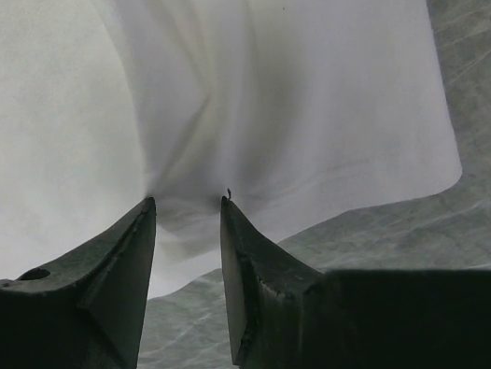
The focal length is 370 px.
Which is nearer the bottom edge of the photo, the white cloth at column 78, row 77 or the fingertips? The fingertips.
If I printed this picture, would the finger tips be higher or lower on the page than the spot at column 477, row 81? Lower.
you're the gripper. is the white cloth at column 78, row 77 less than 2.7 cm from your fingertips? Nope.
